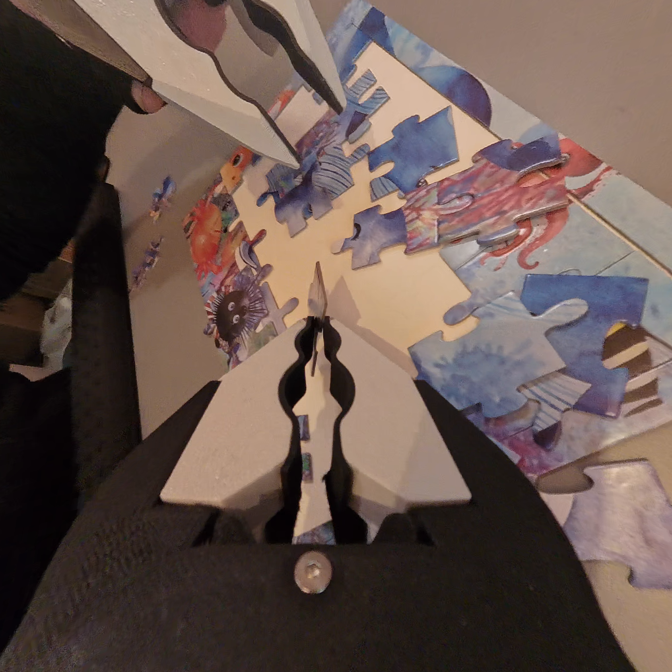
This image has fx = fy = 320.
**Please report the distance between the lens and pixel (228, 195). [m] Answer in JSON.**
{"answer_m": 0.272}

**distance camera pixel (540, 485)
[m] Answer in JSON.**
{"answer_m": 0.114}

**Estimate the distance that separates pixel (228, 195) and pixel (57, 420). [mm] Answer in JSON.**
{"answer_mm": 272}

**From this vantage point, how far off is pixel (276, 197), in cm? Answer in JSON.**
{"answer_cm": 23.5}

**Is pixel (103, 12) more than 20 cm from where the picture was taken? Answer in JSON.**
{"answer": false}

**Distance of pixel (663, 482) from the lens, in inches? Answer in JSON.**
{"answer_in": 3.9}

